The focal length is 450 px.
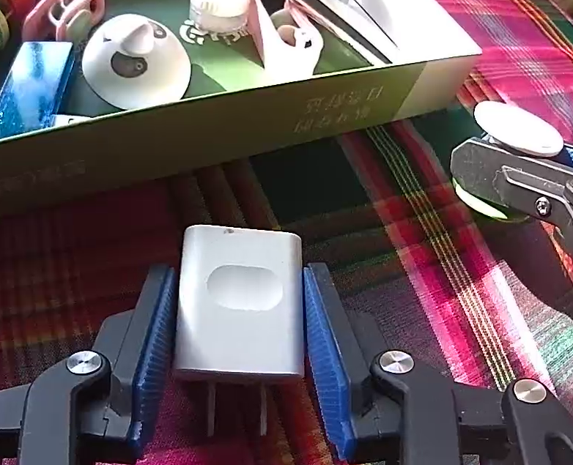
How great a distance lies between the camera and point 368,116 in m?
0.167

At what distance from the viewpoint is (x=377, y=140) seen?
6.86 inches

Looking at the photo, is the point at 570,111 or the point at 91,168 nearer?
the point at 91,168

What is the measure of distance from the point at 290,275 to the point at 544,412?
0.231 ft

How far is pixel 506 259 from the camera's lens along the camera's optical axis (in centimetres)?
16.0

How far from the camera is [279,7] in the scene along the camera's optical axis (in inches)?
7.81

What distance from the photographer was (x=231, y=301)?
110 mm

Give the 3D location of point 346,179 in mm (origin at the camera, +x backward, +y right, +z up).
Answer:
(-162, 22, 19)

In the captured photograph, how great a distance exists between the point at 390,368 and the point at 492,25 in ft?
0.846

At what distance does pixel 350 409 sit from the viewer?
7.7 centimetres

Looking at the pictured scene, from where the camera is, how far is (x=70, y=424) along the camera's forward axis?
0.209 feet

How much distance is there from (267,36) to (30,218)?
113 millimetres

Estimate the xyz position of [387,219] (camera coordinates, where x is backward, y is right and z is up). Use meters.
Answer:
(-0.157, 0.036, 0.004)

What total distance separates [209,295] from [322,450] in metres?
0.055

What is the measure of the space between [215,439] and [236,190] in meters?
0.079

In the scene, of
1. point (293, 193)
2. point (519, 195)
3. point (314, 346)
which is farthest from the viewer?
point (293, 193)

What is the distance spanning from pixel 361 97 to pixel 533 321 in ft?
0.347

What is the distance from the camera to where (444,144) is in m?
0.182

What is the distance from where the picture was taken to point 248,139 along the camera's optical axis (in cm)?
14.5

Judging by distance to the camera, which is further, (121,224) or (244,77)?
(244,77)

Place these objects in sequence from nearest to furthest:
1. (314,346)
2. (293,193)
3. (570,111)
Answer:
(314,346)
(293,193)
(570,111)

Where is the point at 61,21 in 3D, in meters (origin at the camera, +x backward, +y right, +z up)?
(-0.144, -0.086, 0.079)

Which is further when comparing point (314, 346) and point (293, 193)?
point (293, 193)
